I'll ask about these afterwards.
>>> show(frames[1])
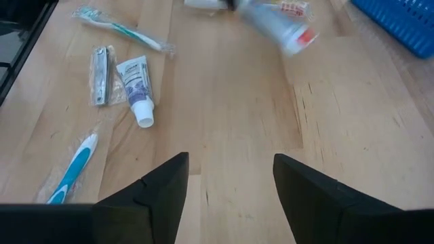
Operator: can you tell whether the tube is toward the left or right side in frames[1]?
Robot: Left.
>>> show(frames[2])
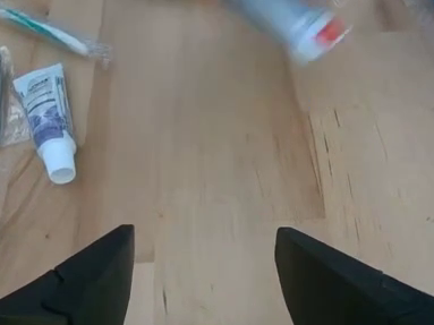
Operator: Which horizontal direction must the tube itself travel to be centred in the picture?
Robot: Right.
